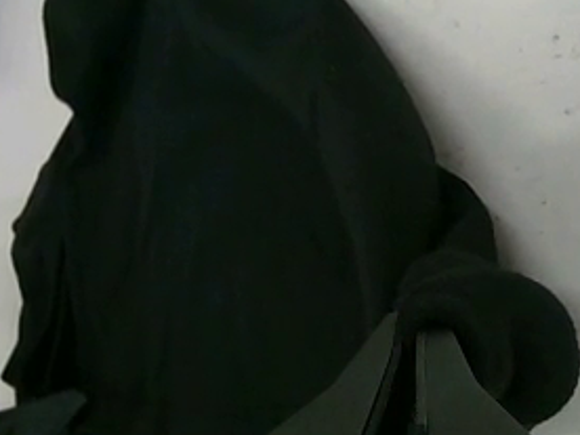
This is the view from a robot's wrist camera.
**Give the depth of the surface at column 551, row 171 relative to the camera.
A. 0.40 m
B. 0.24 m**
B

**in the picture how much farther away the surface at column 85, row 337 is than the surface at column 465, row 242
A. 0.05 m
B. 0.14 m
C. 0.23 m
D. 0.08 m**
C

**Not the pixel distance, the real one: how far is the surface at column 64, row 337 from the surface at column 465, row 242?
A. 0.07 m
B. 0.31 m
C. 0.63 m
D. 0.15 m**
B

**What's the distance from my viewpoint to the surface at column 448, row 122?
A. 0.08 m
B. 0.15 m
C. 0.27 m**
C

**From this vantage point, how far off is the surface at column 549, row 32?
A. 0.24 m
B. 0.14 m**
A

